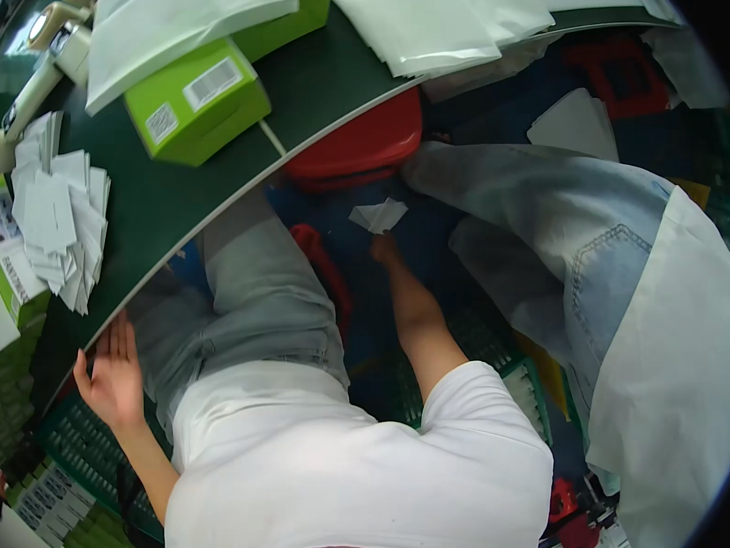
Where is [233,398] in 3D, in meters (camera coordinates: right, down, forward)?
(-0.142, 0.139, 0.270)

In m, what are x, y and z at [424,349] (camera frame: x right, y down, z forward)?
(0.077, 0.094, 0.348)

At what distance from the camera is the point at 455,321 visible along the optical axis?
983 millimetres

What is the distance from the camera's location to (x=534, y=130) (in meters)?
0.807

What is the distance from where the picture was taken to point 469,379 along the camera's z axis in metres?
0.260

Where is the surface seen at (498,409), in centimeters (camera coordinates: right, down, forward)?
(11.9, 11.4, 20.8)

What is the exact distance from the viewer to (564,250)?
0.847ft

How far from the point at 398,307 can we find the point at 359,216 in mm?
497

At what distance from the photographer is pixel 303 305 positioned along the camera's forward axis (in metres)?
0.392

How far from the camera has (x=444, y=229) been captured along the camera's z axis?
3.035 feet

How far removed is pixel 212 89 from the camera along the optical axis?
0.315 feet

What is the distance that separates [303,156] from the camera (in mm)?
417

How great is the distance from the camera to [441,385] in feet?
0.906
